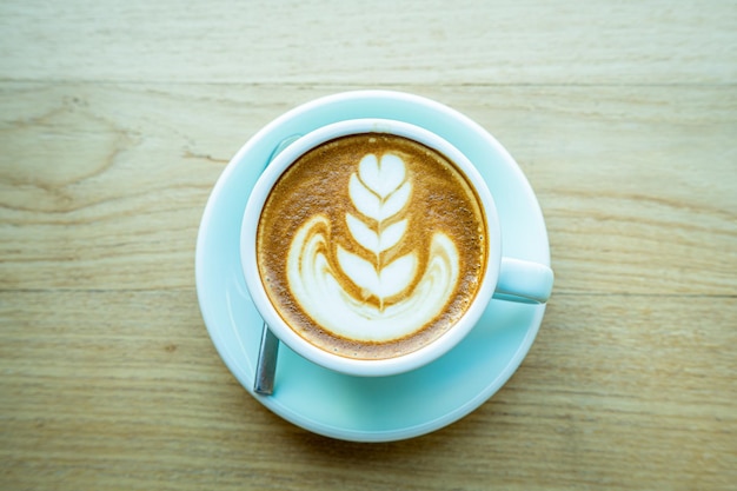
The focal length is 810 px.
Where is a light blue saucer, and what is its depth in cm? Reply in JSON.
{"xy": [372, 395], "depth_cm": 35.5}
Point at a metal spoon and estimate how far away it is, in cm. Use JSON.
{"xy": [267, 334], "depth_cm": 34.6}
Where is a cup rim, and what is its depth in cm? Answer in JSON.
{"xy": [283, 325], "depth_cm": 32.5}
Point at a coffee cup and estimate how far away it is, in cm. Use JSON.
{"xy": [377, 249], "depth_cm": 33.6}
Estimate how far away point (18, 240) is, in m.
0.41
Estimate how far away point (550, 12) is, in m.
0.41
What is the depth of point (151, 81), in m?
0.41
